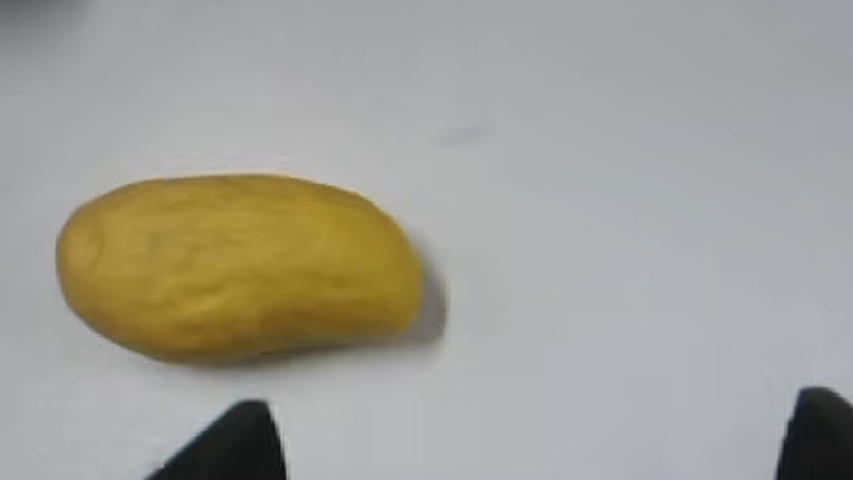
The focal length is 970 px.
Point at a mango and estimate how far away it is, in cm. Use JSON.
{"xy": [237, 263], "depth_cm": 32.0}
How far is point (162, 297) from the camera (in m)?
0.318
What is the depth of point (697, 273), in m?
0.378
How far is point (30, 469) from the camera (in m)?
0.369
